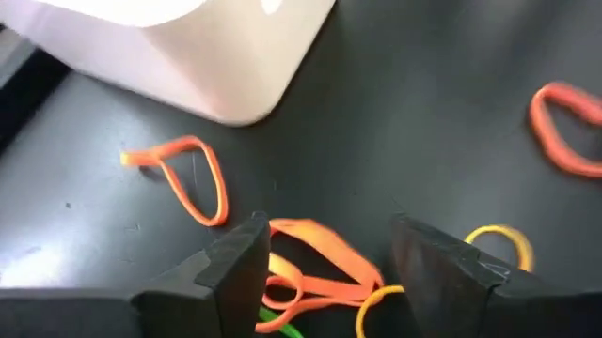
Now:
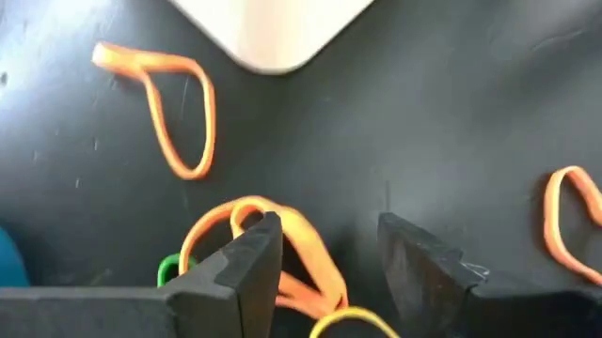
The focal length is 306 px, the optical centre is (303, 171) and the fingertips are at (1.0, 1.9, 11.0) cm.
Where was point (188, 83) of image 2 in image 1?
[194, 155]
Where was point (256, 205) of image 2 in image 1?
[275, 226]
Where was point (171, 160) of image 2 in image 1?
[195, 216]
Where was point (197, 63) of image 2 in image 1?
[196, 138]
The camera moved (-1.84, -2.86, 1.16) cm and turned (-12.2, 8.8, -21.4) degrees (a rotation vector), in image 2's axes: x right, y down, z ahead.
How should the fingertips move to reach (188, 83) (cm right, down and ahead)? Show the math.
Same point in image 1: (194, 155)
Lens distortion: small
Corrected for the turn = (194, 155) rotated by (12.2, -8.8, 21.4) degrees = (160, 32)
Disparity in y = 32 - 83 = -51 px
Pixels from centre = 32 - 171 = -139 px
Depth = (focal length * move down - pixels from centre * move ahead) / disparity = (306 * (-2.86) - (-139) * 1.16) / (-51) = (-875.16 - (-161.24)) / (-51) = -713.92 / (-51) = 14.0 cm
Right of the camera = (x - centre x) * depth / focal length = (188 - 303) * 14.0 / 306 = -5.3 cm
Down from the camera = (y - centre y) * depth / focal length = (83 - 171) * 14.0 / 306 = -4.0 cm
From the fingertips = (right, down, depth) - fingertips = (-5.3, -4.0, 14.0) - (1.0, 1.9, 11.0) = (-6.3, -5.9, 3.0) cm
Between the fingers? no
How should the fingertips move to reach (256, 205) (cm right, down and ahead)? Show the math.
Same point in image 1: (275, 226)
Lens distortion: small
Corrected for the turn = (275, 226) rotated by (12.2, -8.8, 21.4) degrees = (222, 139)
Disparity in y = 139 - 205 = -66 px
Pixels from centre = 139 - 171 = -32 px
Depth = (focal length * move down - pixels from centre * move ahead) / disparity = (306 * (-2.86) - (-32) * 1.16) / (-66) = (-875.16 - (-37.12)) / (-66) = -838.04 / (-66) = 12.7 cm
Right of the camera = (x - centre x) * depth / focal length = (256 - 303) * 12.7 / 306 = -2.0 cm
Down from the camera = (y - centre y) * depth / focal length = (205 - 171) * 12.7 / 306 = 1.4 cm
From the fingertips = (right, down, depth) - fingertips = (-2.0, 1.4, 12.7) - (1.0, 1.9, 11.0) = (-3.0, -0.5, 1.7) cm
Between the fingers? no
